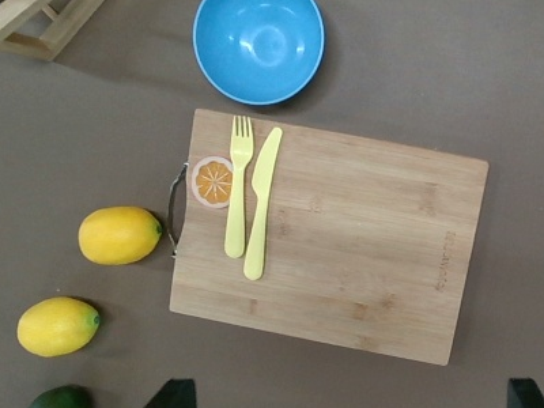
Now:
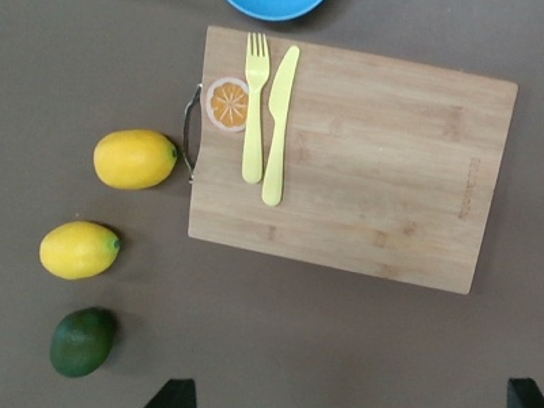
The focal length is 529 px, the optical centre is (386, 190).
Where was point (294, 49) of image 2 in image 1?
[277, 130]
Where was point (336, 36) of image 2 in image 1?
[317, 117]
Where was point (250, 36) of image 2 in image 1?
[236, 118]
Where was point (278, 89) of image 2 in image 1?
[261, 167]
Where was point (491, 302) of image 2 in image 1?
[470, 373]
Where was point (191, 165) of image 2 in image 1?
[174, 240]
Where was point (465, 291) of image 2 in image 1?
[444, 362]
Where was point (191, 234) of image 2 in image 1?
[172, 308]
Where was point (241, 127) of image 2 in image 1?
[225, 203]
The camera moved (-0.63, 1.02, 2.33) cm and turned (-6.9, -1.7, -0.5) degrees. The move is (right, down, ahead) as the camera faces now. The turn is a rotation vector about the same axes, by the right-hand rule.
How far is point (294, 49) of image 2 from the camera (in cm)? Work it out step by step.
Same point in image 1: (277, 130)
Lens distortion: small
Without the rotation = (277, 130) rotated by (6.9, 1.7, 0.5) degrees = (292, 64)
Shift in y = 64 - 49 = 15 px
Pixels from centre = 64 - 190 = -126 px
Depth = (focal length * move down - pixels from centre * move ahead) / shift = (529 * 1.02 - (-126) * 2.33) / 15 = (539.58 - (-293.58)) / 15 = 833.16 / 15 = 55.5 cm
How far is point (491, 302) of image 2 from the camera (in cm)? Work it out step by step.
Same point in image 1: (470, 373)
Lens distortion: small
Without the rotation = (470, 373) rotated by (6.9, 1.7, 0.5) degrees = (482, 306)
Shift in x = 482 - 491 = -9 px, too small to triangulate
Depth: about 60.6 cm
